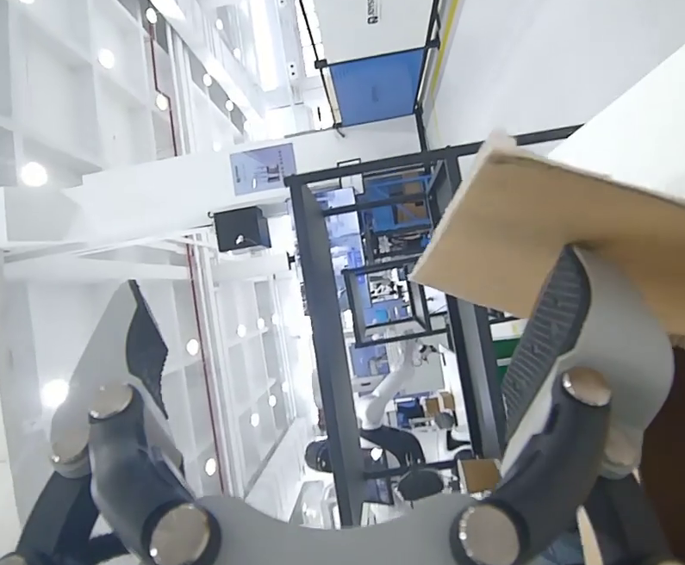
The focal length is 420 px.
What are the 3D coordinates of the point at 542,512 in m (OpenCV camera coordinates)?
(0.030, 0.035, 0.063)

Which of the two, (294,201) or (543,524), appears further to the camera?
(294,201)

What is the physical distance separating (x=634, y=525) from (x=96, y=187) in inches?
174.85

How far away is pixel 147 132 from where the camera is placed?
4.63 metres

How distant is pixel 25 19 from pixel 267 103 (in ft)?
9.05

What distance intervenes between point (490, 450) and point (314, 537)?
1053mm

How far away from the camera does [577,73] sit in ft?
5.16

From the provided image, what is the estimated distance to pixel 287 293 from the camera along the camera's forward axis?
6200mm

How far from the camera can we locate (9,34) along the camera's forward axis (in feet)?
10.40

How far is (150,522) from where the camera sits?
0.07 meters

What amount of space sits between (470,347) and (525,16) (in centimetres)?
184.1

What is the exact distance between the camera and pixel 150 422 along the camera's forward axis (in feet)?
0.28

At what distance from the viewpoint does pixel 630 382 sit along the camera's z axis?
0.253 feet

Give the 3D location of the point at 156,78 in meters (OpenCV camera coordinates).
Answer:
(-2.247, -2.362, 4.747)

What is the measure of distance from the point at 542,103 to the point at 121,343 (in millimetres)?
2291

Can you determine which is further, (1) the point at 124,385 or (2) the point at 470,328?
(2) the point at 470,328

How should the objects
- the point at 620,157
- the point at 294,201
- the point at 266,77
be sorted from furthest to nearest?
1. the point at 266,77
2. the point at 294,201
3. the point at 620,157

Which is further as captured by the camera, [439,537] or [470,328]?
[470,328]

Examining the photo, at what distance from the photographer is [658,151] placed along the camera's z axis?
1.206 feet

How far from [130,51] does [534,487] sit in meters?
5.61

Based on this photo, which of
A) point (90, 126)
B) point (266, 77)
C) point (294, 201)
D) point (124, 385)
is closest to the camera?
point (124, 385)

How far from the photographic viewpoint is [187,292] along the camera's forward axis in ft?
17.73

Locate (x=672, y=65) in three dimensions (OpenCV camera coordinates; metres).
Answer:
(0.286, -0.184, 0.318)
